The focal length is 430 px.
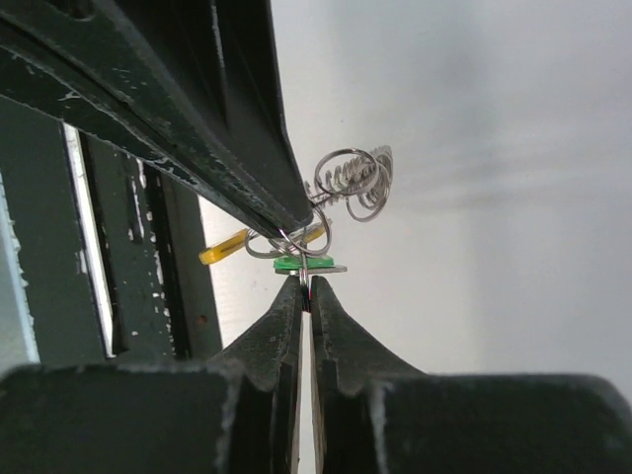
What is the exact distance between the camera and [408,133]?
327 millimetres

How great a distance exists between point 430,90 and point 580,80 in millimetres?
112

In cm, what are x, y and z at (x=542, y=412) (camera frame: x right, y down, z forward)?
(1.7, 1.3, 3.2)

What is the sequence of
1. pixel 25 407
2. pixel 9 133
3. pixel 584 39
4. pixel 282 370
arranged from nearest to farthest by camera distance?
pixel 25 407 < pixel 282 370 < pixel 584 39 < pixel 9 133

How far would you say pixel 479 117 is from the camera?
323 mm

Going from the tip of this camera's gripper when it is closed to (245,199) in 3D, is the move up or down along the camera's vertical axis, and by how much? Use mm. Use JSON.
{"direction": "up", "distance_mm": 27}

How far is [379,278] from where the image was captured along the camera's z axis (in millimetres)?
340

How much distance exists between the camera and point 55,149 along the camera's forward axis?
33.5 cm

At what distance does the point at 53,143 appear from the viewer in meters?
0.334

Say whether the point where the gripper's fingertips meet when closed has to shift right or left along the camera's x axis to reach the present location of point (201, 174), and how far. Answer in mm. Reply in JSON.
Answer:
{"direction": "left", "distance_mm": 26}

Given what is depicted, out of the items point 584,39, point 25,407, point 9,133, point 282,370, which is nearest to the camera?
point 25,407

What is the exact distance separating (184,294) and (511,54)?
31.9 cm

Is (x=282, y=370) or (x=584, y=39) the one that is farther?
(x=584, y=39)

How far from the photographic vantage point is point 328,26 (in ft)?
1.051

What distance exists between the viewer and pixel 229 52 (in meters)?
0.119

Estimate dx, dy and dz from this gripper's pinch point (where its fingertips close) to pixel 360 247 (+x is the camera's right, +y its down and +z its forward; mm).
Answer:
(39, -9, 188)

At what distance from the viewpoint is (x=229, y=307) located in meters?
0.349

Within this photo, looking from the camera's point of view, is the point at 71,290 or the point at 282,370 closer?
the point at 282,370

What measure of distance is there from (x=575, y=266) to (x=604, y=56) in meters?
0.158

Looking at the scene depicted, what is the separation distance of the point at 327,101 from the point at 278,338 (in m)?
0.269

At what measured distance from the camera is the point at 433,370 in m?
0.347

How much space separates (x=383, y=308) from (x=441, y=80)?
0.182 metres

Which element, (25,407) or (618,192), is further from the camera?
(618,192)

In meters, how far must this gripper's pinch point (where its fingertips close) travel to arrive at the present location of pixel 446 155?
0.221

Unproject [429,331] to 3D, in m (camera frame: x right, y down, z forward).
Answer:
(0.091, 0.076, 0.344)

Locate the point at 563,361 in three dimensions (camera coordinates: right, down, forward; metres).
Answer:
(0.200, 0.101, 0.342)

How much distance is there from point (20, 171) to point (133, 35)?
0.326 m
